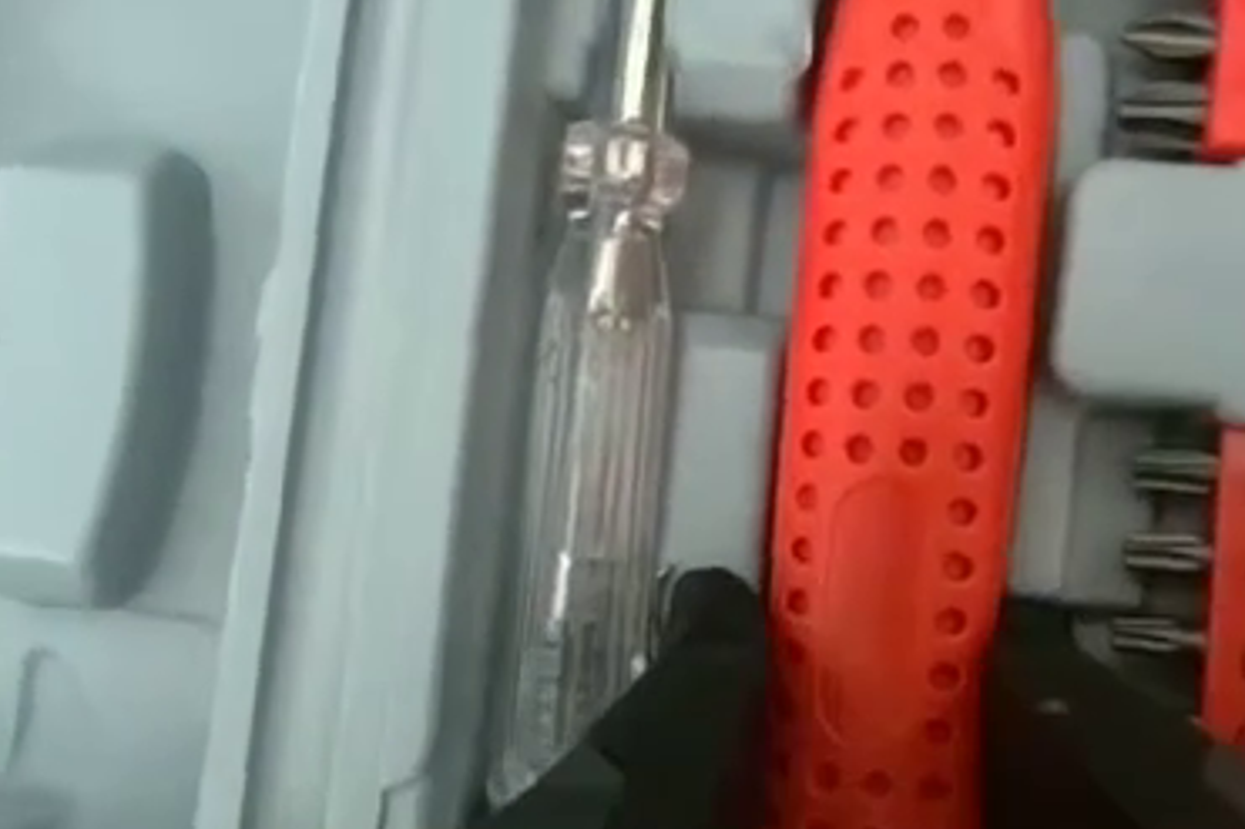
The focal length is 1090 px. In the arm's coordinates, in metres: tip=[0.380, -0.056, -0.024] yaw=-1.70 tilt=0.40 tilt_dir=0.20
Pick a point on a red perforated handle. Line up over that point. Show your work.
Red perforated handle: at (887, 364)
Going straight down, the gripper lands at: (874, 662)
Offset right in the picture ≈ 0.001 m
Offset up in the picture ≈ 0.027 m
Picture right, in the arm's axes = (cos(yaw), sin(yaw)) = (cos(-1.70), sin(-1.70)) = (-0.129, -0.992)
Picture up, in the arm's axes = (-sin(yaw), cos(yaw)) = (0.992, -0.129)
Move = offset right × picture right + offset up × picture up = 0.001 × (-0.129, -0.992) + 0.027 × (0.992, -0.129) = (0.027, -0.004) m
Target = tip + move = (0.380, -0.056) + (0.027, -0.004) = (0.407, -0.060) m
Length of the move = √(0.027² + (-0.004)²) = 0.027 m
Lined up to begin with (within 0.02 m)? 0.027 ≥ 0.02, so no
